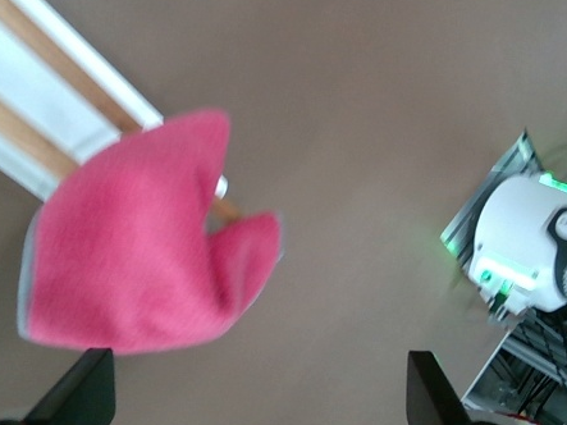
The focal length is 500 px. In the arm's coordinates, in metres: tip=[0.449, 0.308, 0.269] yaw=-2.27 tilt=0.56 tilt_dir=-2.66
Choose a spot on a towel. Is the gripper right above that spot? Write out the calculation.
Towel: at (138, 255)
Going straight down, the gripper lands at: (166, 239)
Offset right in the picture ~ -0.013 m
Offset up in the picture ~ -0.007 m
Picture right, in the arm's axes = (cos(yaw), sin(yaw)) = (cos(-2.27), sin(-2.27)) = (-0.644, -0.765)
Picture up, in the arm's axes = (-sin(yaw), cos(yaw)) = (0.765, -0.644)
Move = offset right * picture right + offset up * picture up = -0.013 * (-0.644, -0.765) + (-0.007) * (0.765, -0.644) = (0.003, 0.014) m
Target = tip + move = (0.449, 0.308) + (0.003, 0.014) = (0.452, 0.322) m
Length of the move = sqrt(0.003**2 + 0.014**2) = 0.014 m
Lined up (within 0.02 m)? 0.014 < 0.02, so yes
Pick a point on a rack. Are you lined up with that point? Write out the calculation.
Rack: at (14, 77)
Going straight down, the gripper lands at: (166, 239)
Offset right in the picture ~ -0.053 m
Offset up in the picture ~ 0.073 m
Picture right, in the arm's axes = (cos(yaw), sin(yaw)) = (cos(-2.27), sin(-2.27)) = (-0.644, -0.765)
Picture up, in the arm's axes = (-sin(yaw), cos(yaw)) = (0.765, -0.644)
Move = offset right * picture right + offset up * picture up = -0.053 * (-0.644, -0.765) + 0.073 * (0.765, -0.644) = (0.090, -0.006) m
Target = tip + move = (0.449, 0.308) + (0.090, -0.006) = (0.539, 0.302) m
Length of the move = sqrt(0.090**2 + (-0.006)**2) = 0.090 m
Lined up (within 0.02 m)? 0.090 >= 0.02, so no
